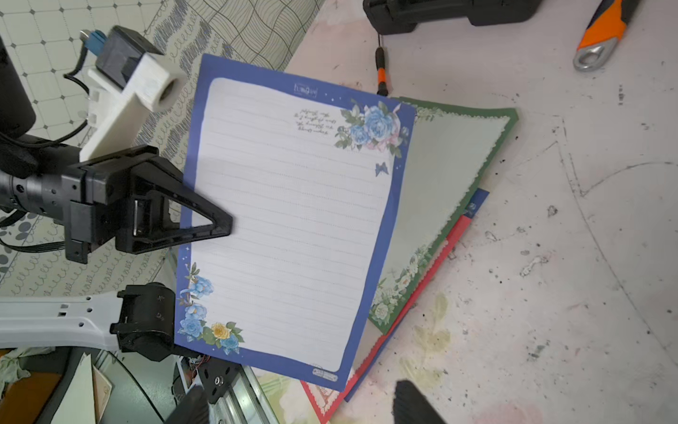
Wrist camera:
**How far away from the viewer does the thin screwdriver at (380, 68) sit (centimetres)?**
approximately 49.5 cm

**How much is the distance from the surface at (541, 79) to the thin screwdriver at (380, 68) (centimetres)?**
approximately 21.2 cm

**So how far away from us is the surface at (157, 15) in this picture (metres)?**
approximately 0.556 m

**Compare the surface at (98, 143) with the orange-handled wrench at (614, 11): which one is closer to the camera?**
the surface at (98, 143)

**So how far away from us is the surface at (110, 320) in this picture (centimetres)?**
approximately 37.5 cm

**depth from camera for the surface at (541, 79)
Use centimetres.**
approximately 35.7 cm

